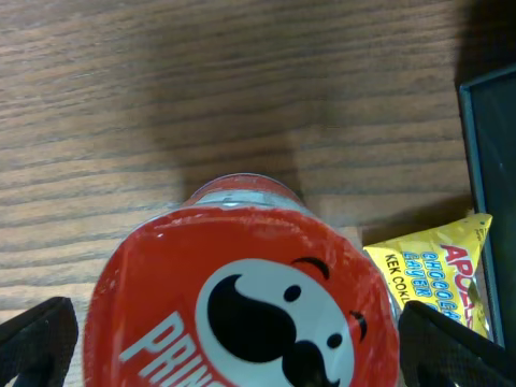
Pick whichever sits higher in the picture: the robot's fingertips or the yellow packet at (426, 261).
the yellow packet at (426, 261)
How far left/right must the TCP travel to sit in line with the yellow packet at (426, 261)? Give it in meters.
0.083 to the right
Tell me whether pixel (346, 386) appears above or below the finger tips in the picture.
below
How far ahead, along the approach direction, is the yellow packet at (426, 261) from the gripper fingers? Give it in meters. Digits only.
0.050
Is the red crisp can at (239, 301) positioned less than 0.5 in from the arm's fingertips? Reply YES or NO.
NO
